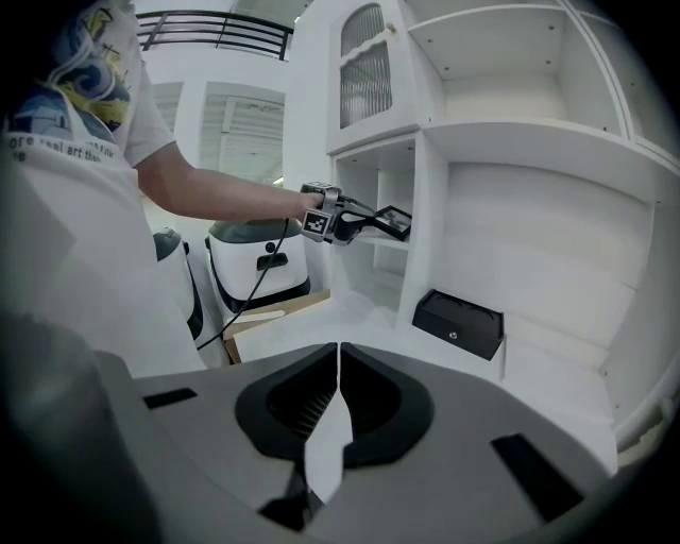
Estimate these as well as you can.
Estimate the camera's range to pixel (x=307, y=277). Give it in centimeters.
around 98.6cm
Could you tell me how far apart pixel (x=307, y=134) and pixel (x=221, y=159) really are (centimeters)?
around 313.6cm
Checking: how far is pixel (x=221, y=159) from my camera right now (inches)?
around 100.8in
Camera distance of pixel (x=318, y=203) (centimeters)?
around 33.9cm
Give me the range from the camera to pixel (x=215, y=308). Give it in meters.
around 1.145m
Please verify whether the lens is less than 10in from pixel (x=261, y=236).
no
